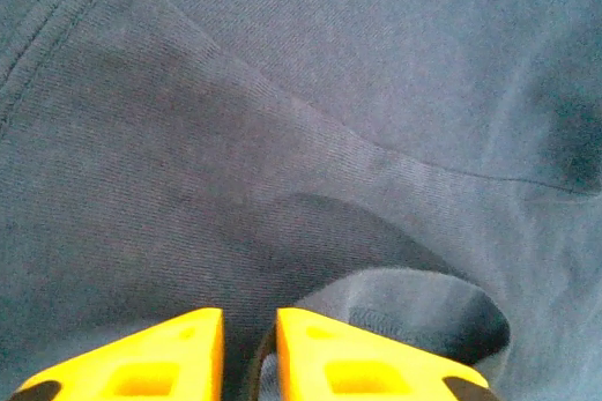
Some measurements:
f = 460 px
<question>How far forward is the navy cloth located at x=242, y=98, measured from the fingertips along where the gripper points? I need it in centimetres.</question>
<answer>3.2</answer>
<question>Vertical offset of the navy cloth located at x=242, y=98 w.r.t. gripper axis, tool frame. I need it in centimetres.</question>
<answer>up: 3.9</answer>
